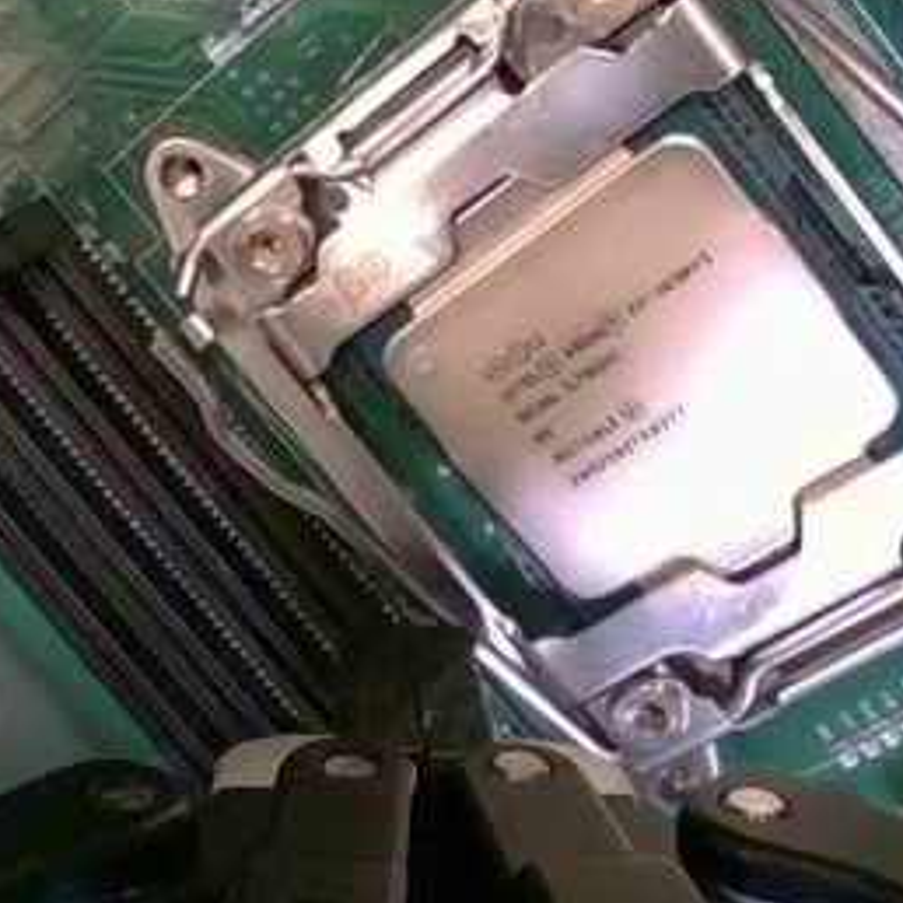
(1) the small square silver-topped cpu how wide
Measure in centimetres. Format: JSON
Solution: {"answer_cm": 4.3}
